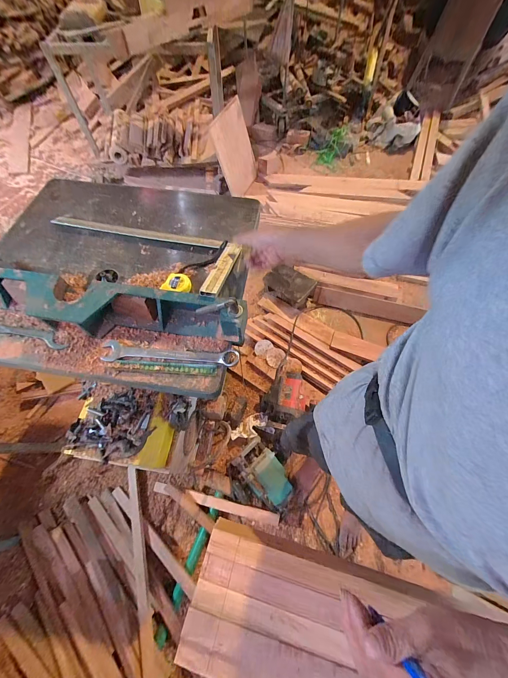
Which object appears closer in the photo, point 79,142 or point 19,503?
point 19,503

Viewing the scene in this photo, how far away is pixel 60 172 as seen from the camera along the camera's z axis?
2027mm

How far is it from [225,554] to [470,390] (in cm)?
36.5

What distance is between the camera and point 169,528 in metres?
1.068

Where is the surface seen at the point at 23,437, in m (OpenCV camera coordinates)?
(-1.083, 0.460, 1.240)

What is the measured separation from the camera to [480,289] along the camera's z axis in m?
0.186

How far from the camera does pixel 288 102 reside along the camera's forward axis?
87.02 inches

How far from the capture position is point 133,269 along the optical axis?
64.2cm

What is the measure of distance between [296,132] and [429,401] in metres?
2.821

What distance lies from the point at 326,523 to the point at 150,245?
1215mm

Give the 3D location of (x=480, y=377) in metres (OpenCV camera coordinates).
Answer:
(0.161, 0.027, 0.188)

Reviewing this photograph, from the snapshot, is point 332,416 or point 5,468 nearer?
point 332,416

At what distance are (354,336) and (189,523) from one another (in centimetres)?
119.5

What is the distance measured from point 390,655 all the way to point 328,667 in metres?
0.136

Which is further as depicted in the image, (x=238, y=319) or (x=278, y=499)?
(x=278, y=499)

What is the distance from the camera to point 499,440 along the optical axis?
0.615 feet

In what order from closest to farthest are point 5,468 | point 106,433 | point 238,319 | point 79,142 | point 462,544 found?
point 462,544 < point 238,319 < point 106,433 < point 5,468 < point 79,142

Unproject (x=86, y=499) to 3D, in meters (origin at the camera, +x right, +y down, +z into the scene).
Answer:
(-0.701, 0.673, 1.106)

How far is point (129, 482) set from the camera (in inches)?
44.52

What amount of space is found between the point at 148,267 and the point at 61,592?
1200mm

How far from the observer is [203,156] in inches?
69.10

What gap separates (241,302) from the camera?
20.11 inches

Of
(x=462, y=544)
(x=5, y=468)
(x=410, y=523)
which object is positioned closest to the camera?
(x=462, y=544)
